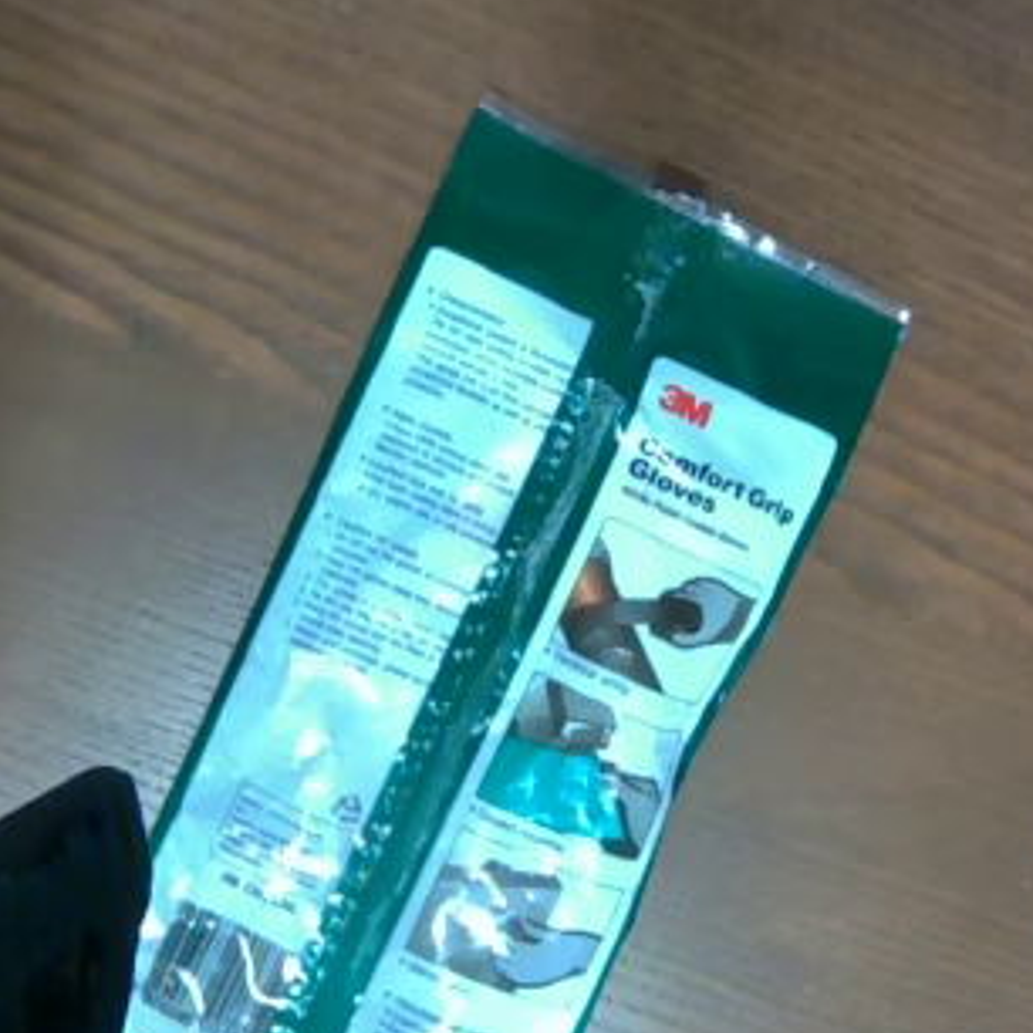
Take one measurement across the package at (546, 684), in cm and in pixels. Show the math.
True span: about 12.9 cm
Opposite edges: (277, 564), (694, 750)
Span in pixels = sqrt((694 - 277)^2 + (750 - 564)^2) = 457 px
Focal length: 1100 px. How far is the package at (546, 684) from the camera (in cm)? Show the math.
Depth = focal length * true span / span in pixels = 1100 * 12.9 / 457 = 31.1 cm
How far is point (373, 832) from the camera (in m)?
0.305
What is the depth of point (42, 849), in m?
0.084
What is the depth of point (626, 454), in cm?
30.6
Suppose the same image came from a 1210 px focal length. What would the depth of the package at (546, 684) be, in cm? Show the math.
Depth = focal length * true span / span in pixels = 1210 * 12.9 / 457 = 34.2 cm
